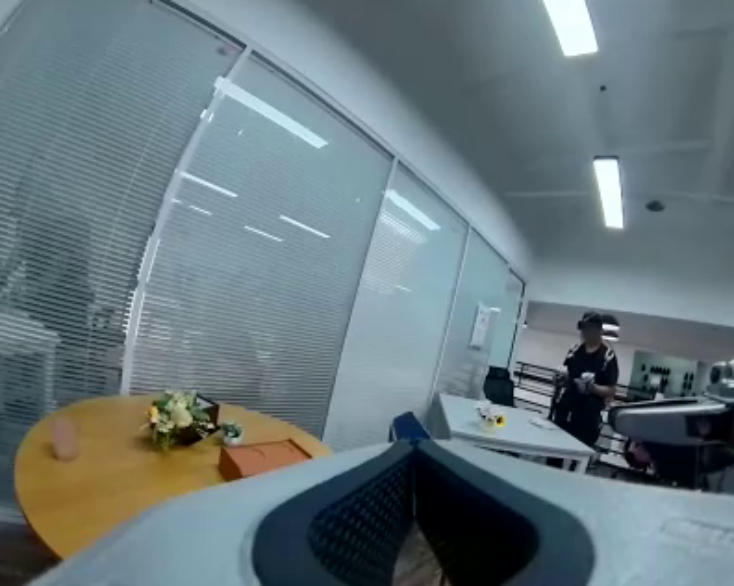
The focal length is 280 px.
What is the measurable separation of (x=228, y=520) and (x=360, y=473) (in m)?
0.04

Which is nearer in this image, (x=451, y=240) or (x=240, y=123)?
(x=240, y=123)

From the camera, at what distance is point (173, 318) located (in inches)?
44.01

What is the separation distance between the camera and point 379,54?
1.62 metres

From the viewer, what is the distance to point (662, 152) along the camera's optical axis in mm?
1756

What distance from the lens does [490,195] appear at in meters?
2.79

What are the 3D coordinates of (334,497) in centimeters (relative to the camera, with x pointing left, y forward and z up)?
(1.1, 6.6, -5.5)

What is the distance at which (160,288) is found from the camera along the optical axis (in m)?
1.07

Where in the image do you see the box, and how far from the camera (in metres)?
(264,458), 0.740 metres

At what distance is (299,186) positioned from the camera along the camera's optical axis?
1.43 m

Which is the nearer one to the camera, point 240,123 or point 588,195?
point 240,123

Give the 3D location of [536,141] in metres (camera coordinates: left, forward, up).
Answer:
(-1.797, 2.521, 1.711)

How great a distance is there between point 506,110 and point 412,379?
2777 millimetres

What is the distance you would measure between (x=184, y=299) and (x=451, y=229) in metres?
2.03

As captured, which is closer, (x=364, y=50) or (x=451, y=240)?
(x=364, y=50)

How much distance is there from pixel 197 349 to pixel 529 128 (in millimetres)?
3380

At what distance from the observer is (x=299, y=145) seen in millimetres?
1396

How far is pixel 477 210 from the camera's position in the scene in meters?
2.61
